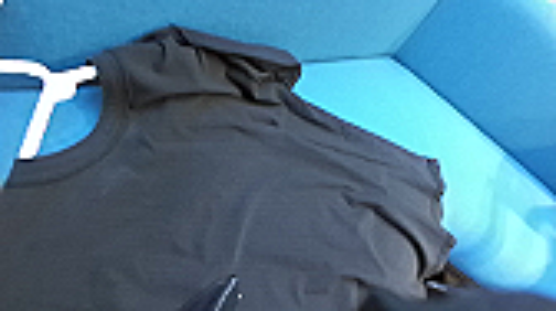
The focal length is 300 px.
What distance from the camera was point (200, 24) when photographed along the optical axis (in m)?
0.421

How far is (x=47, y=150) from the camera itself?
1.059ft

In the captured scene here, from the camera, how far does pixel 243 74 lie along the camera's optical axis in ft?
1.574

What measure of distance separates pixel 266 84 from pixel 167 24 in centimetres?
18.0

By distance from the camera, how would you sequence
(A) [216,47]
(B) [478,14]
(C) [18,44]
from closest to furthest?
1. (C) [18,44]
2. (A) [216,47]
3. (B) [478,14]

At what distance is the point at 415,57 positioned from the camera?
2.938 ft

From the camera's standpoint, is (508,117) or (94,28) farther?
(508,117)

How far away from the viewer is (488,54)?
833 mm

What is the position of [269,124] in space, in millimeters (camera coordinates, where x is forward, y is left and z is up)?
(486, 7, 65)

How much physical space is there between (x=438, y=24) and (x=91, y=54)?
871mm

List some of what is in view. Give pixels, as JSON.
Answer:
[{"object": "white hanger", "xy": [44, 100]}, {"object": "garment", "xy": [246, 186]}]

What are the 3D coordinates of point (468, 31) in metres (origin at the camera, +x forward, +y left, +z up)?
(0.820, -0.540, 0.369)

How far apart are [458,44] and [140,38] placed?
2.803ft

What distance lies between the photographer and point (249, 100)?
0.487 metres

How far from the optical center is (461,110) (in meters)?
0.931

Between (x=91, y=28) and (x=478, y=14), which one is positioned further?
(x=478, y=14)

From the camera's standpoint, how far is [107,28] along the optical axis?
0.354m

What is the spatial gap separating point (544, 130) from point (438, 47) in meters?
0.400
